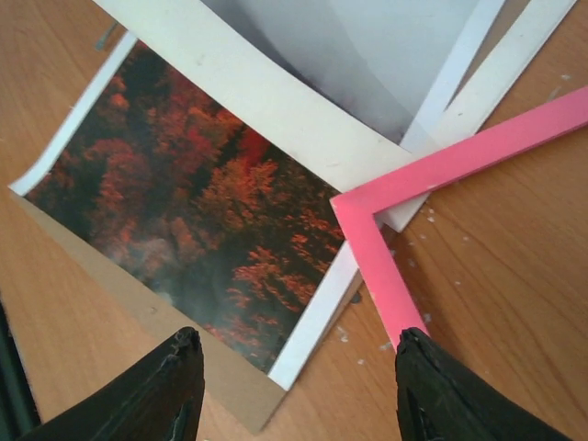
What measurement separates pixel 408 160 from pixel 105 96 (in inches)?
10.84

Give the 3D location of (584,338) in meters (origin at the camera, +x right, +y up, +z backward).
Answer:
(0.161, -0.066, -0.197)

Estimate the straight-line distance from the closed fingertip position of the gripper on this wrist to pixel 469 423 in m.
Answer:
0.05

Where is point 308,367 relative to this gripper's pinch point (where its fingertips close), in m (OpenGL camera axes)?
(0.008, -0.061, -0.131)

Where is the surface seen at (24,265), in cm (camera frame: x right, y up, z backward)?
(-23.1, -4.0, -30.4)

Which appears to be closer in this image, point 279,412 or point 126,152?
point 279,412

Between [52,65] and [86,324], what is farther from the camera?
[52,65]

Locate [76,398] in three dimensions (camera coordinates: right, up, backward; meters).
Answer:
(-0.160, -0.132, -0.261)

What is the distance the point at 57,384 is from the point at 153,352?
0.859 ft

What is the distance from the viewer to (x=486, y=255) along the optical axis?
0.22 m

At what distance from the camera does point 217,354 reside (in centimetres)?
24.3

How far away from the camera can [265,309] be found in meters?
0.24

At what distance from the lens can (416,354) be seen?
79 mm

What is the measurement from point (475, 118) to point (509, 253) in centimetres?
9.2

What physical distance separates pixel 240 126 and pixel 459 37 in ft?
0.58

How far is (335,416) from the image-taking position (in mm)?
216

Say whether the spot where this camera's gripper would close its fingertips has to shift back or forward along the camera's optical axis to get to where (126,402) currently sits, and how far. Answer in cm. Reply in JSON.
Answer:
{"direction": "back", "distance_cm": 3.8}

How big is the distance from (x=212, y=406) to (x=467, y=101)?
26.8cm

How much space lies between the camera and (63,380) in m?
0.27

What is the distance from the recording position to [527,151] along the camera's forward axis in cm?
22.9

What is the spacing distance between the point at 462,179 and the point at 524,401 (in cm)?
13.3

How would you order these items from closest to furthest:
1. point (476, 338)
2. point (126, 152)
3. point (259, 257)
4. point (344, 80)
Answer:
point (476, 338), point (259, 257), point (344, 80), point (126, 152)

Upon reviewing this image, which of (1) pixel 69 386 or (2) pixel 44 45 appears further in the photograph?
(2) pixel 44 45

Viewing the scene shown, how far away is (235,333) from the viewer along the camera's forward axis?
0.793ft

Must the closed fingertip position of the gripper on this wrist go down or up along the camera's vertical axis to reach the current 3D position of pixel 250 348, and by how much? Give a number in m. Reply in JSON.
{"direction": "down", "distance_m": 0.053}

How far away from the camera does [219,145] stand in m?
0.28

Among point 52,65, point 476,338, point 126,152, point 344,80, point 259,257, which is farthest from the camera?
point 52,65
